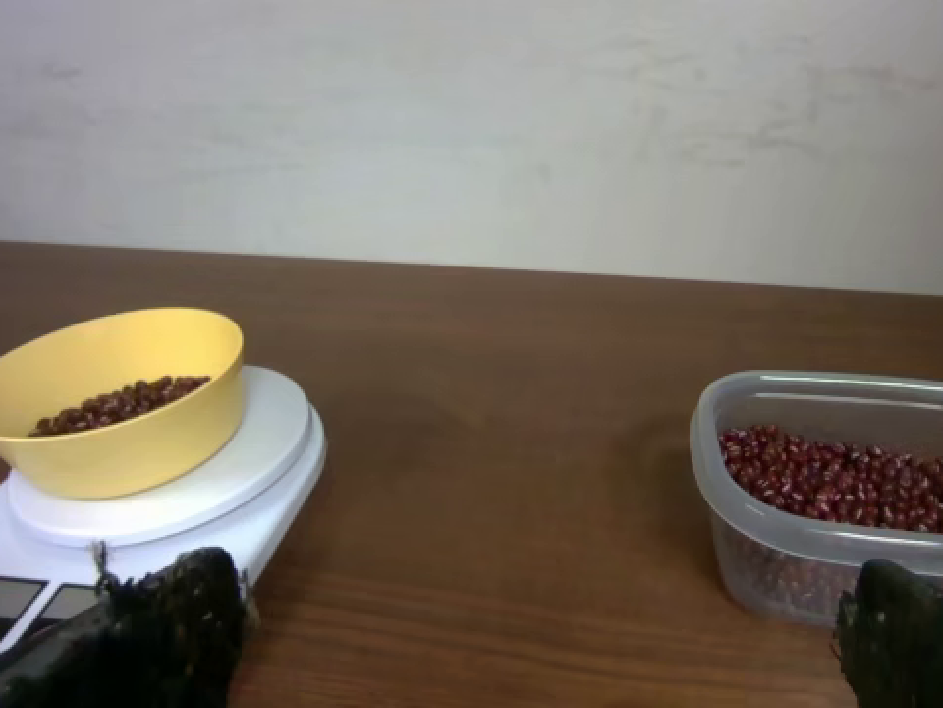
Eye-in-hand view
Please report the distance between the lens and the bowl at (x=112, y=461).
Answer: Approximately 0.27 metres
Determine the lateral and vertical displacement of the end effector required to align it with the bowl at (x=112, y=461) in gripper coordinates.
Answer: Left: 0.19 metres; down: 0.08 metres
